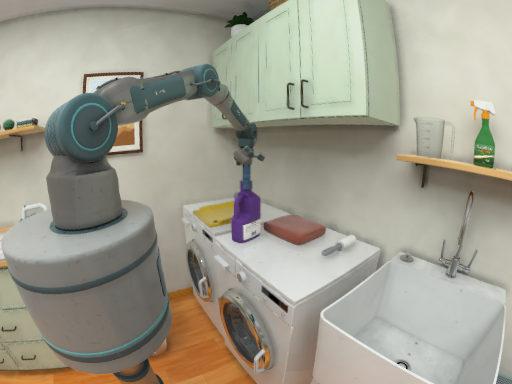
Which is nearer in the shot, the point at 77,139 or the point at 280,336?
the point at 77,139

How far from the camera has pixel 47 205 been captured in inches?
43.83

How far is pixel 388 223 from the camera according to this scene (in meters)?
0.95

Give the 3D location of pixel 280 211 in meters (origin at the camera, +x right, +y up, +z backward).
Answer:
(0.165, -0.131, -1.541)

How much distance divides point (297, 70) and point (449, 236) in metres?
0.95

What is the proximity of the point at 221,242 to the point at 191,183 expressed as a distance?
786 mm

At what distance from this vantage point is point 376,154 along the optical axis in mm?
965

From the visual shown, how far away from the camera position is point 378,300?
2.755ft

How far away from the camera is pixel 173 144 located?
1577 millimetres

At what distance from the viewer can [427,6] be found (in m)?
0.56

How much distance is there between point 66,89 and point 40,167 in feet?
1.79

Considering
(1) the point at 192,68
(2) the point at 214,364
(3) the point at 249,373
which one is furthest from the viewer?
(2) the point at 214,364

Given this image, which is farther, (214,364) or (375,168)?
(214,364)

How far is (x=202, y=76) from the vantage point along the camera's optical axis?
1.911 feet

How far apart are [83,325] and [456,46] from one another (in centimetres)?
134.7

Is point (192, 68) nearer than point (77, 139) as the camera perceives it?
No

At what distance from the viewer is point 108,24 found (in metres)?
1.08

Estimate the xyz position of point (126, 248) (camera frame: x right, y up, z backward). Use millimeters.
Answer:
(-198, -87, -307)

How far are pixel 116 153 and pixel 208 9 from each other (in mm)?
1280

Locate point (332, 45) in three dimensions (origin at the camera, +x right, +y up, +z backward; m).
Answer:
(0.287, 0.551, -0.711)

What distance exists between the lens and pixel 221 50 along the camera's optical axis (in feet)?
4.67

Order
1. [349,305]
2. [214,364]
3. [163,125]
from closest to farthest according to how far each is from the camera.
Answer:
1. [349,305]
2. [214,364]
3. [163,125]

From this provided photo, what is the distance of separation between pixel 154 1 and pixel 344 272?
199.3 centimetres
